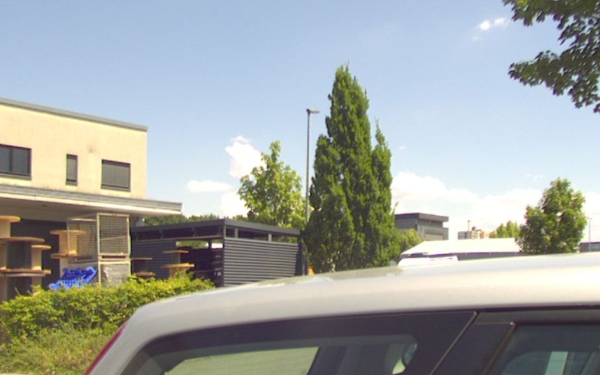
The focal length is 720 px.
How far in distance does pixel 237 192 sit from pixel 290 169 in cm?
287

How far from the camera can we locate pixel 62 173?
31.8 meters

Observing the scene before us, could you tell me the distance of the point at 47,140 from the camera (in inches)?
1239

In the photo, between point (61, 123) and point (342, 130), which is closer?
point (342, 130)

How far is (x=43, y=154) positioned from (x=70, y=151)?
1.41 metres

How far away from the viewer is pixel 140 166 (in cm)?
3509

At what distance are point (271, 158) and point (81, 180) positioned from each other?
9.20 metres

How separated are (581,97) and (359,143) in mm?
16355

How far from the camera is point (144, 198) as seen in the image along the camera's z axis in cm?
3510

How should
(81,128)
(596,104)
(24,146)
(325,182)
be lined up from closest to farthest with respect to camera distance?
(596,104) < (325,182) < (24,146) < (81,128)

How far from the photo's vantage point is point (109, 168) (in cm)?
3386

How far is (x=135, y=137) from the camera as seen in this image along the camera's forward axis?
35054 millimetres

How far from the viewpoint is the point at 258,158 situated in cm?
3521

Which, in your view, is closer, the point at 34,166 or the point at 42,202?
the point at 42,202

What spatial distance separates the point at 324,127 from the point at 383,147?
2.46 meters

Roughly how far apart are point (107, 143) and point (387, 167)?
13.9 m

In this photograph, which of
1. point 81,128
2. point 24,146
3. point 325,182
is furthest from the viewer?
point 81,128

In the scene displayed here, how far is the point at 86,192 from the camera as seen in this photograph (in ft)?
107

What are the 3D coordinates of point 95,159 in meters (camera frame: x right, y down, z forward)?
(-9.54, -1.29, 33.18)

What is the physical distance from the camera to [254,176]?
118 ft

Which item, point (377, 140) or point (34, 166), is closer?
point (377, 140)

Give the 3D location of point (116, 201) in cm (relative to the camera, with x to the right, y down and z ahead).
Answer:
(-785, 59, 3031)

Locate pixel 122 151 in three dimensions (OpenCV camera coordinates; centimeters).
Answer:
(-855, -170, 3444)
